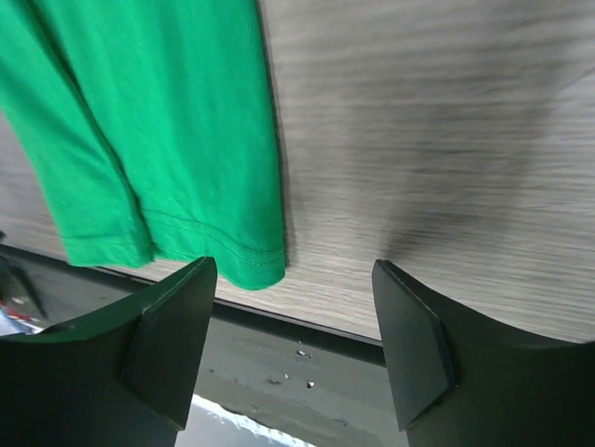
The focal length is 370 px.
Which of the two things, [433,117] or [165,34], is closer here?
[433,117]

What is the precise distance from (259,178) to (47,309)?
0.370 metres

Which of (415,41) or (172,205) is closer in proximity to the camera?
(415,41)

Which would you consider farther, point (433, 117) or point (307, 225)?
point (307, 225)

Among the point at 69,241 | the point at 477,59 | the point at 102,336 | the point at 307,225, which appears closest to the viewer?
the point at 102,336

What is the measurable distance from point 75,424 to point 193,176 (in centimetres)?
11.9

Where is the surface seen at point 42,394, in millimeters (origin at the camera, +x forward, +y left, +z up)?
(55, 39, -26)

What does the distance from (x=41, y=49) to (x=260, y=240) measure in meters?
0.138

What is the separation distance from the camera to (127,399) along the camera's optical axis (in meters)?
0.075

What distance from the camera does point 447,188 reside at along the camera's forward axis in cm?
12.5

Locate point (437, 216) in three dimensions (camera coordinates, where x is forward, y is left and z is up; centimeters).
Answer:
(13.2, -5.1, 0.2)

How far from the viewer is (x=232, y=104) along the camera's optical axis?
0.140m

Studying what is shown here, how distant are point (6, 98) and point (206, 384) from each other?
0.790 ft

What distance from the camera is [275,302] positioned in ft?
0.666

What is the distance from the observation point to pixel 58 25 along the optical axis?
0.537 feet

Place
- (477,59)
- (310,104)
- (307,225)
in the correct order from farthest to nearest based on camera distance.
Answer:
(307,225) → (310,104) → (477,59)

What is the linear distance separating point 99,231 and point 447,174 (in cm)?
20.2

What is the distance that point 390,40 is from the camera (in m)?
0.109

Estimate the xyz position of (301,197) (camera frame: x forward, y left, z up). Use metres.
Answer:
(0.156, -0.002, 0.011)

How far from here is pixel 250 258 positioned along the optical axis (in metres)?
0.171

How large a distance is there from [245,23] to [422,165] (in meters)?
0.077

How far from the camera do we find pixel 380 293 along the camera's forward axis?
136 mm

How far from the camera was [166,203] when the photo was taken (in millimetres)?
190
